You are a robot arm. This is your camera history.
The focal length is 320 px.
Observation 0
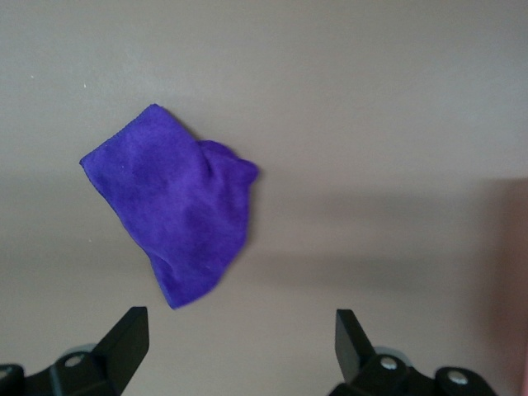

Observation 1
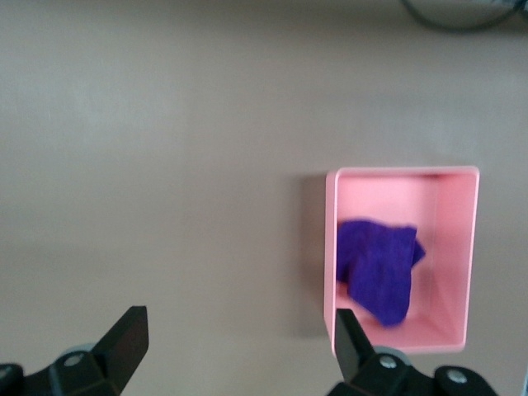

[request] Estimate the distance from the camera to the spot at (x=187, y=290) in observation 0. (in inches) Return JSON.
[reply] {"result_in": 14.4}
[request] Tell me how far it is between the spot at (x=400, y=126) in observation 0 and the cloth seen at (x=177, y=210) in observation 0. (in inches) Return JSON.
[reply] {"result_in": 9.8}
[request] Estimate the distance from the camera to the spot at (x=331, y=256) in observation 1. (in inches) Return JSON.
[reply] {"result_in": 22.0}
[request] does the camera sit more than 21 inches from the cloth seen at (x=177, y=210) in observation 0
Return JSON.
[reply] {"result": false}
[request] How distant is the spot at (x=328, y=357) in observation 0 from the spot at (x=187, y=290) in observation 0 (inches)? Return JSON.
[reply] {"result_in": 7.6}
